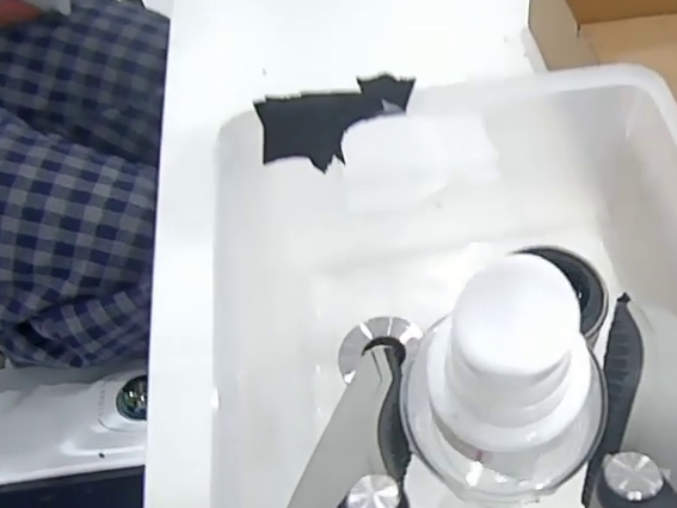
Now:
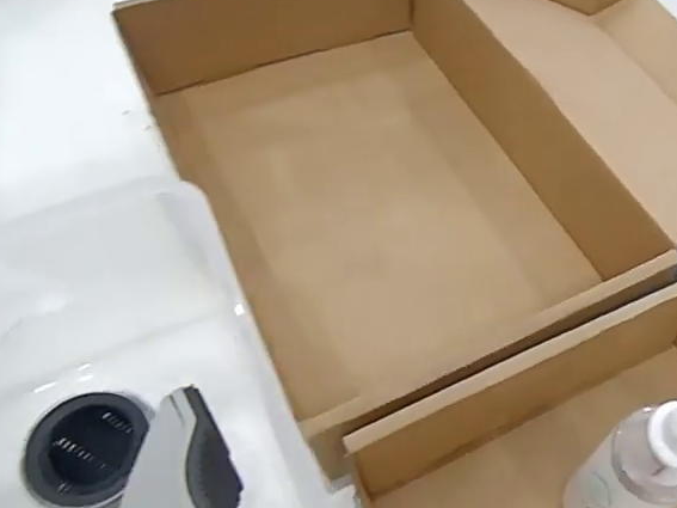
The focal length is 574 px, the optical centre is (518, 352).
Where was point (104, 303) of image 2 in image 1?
[544, 179]
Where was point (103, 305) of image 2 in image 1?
[541, 181]
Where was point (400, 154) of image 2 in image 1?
out of view
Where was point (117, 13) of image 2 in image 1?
out of view
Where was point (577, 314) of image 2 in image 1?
out of view
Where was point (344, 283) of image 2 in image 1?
out of view
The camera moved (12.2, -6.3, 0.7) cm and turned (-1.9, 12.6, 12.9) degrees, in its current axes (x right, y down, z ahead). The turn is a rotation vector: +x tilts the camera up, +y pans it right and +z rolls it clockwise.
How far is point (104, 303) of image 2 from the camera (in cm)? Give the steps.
Match in image 1: (544, 179)
Lens distortion: small
Without the rotation = (544, 179) rotated by (1.9, -12.6, -12.9) degrees = (374, 167)
Disparity in x = 374 - 104 = 270 px
Pixels from centre = 374 - 518 = -144 px
Depth = (focal length * move right - pixels from centre * move ahead) / disparity = (574 * 12.2 - (-144) * 0.7) / 270 = (7002.8 - (-100.8)) / 270 = 7103.6 / 270 = 26.3 cm
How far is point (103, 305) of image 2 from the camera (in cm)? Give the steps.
Match in image 1: (541, 181)
Lens distortion: small
Without the rotation = (541, 181) rotated by (1.9, -12.6, -12.9) degrees = (372, 170)
Disparity in x = 372 - 103 = 269 px
Pixels from centre = 372 - 518 = -146 px
Depth = (focal length * move right - pixels from centre * move ahead) / disparity = (574 * 12.2 - (-146) * 0.7) / 269 = (7002.8 - (-102.2)) / 269 = 7105 / 269 = 26.4 cm
